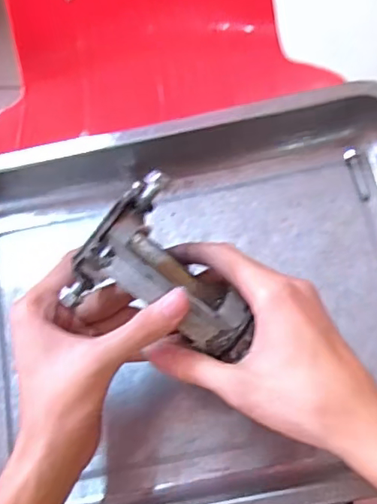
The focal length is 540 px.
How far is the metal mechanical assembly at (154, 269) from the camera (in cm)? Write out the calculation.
Opposite edges: (71, 261), (253, 324)
Physical size ≈ 11.2 cm
Apparent size = sqrt((253 - 71)^2 + (324 - 261)^2) = 193 px
Depth = focal length * physical size / apparent size = 540 * 11.2 / 193 = 31.3 cm
